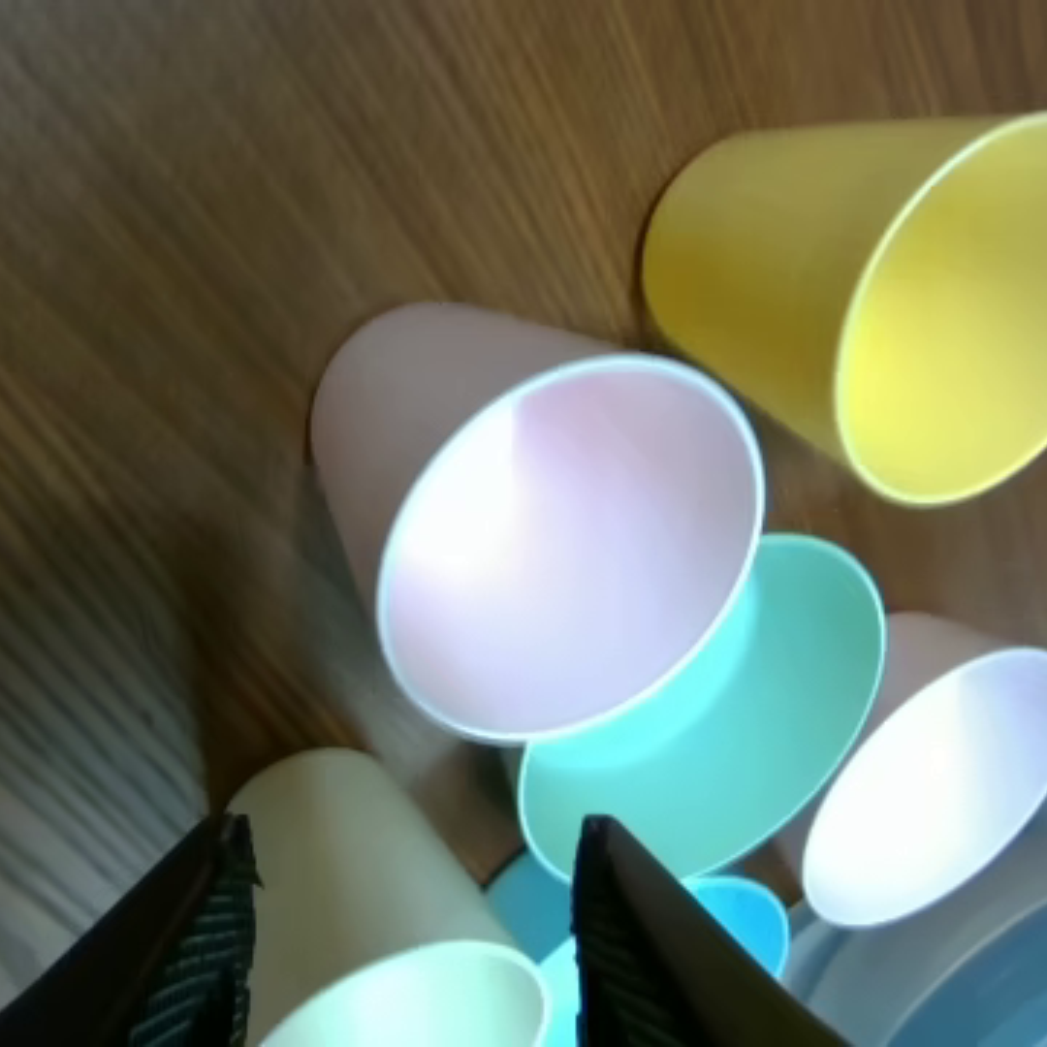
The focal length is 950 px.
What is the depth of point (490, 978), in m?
0.230
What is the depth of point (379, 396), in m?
0.179
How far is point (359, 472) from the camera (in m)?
0.172
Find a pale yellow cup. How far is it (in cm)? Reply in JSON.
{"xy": [946, 333], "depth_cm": 22.0}
